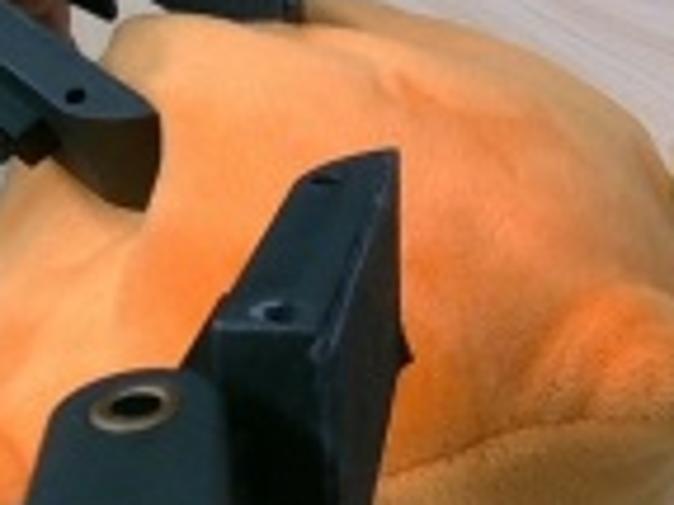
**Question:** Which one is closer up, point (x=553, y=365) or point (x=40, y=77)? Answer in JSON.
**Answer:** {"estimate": "point (x=553, y=365)"}

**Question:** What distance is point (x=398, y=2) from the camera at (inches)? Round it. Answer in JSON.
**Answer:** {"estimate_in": 14}

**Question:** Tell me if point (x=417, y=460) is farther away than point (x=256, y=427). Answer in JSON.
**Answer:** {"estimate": true}

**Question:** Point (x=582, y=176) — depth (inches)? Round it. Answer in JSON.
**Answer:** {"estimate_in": 6}

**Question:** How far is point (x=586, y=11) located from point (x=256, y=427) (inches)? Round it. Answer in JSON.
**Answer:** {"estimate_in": 10}

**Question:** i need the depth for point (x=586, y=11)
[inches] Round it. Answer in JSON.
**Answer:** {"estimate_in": 12}

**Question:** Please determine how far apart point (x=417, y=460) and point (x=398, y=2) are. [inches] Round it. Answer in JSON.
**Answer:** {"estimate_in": 10}

